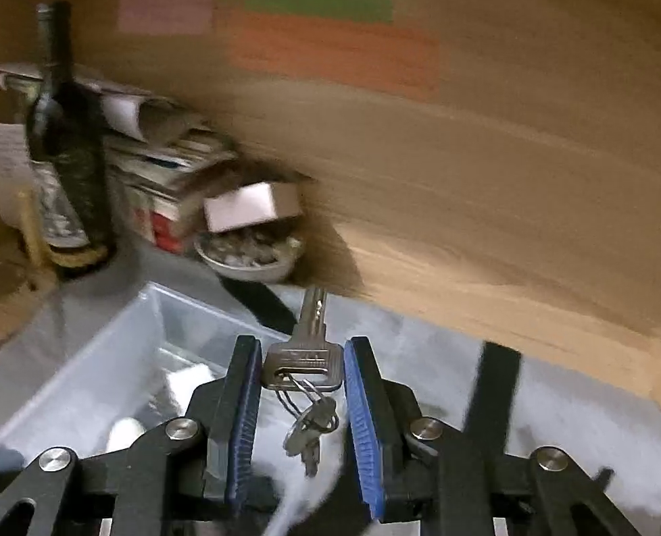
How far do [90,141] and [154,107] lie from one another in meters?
0.123

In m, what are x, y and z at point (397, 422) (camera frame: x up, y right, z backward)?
(-0.033, 0.015, -0.084)

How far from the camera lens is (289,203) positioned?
0.411m

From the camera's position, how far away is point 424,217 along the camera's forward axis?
1.301ft

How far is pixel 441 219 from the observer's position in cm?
39.1

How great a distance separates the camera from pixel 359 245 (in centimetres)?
43.9

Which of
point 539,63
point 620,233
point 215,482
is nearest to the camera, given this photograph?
point 215,482

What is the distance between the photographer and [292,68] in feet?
1.203

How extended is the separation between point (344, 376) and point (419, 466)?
4.9 centimetres

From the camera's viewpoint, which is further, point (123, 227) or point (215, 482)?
point (123, 227)

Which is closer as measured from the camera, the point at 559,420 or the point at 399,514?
the point at 399,514

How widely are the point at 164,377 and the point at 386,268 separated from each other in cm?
25.0

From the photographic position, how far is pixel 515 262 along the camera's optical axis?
0.382 m

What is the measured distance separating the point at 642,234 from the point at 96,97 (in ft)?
1.681

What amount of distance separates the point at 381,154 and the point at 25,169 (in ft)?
1.274

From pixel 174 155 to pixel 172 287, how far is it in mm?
126

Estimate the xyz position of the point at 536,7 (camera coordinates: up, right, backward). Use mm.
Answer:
(207, 172, -257)

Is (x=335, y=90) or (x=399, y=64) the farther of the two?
(x=335, y=90)

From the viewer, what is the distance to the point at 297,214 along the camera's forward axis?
16.91 inches

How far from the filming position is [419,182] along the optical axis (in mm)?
381

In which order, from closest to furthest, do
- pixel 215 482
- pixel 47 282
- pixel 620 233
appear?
pixel 215 482 → pixel 620 233 → pixel 47 282

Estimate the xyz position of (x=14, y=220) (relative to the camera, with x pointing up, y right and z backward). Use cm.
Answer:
(5.5, -39.4, -40.9)

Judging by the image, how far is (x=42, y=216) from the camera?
1.012ft
